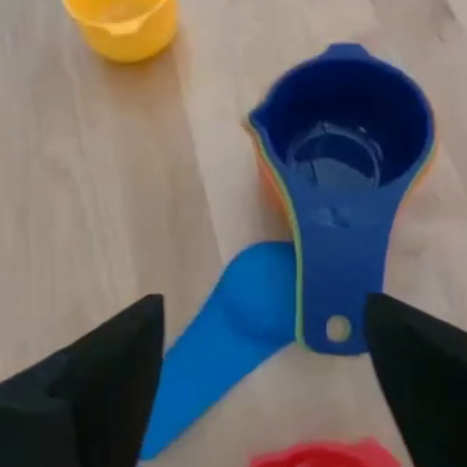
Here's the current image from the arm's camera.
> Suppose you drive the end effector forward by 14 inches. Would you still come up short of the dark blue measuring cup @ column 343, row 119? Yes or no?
No
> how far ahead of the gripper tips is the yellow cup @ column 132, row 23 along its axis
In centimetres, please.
18.7
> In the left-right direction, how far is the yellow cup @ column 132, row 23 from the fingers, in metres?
left: 0.062
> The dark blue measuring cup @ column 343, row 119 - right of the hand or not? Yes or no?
Yes
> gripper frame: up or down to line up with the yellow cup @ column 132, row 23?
up
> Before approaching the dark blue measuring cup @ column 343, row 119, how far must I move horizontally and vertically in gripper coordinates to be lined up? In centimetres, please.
right: 5.3 and up: 3.3
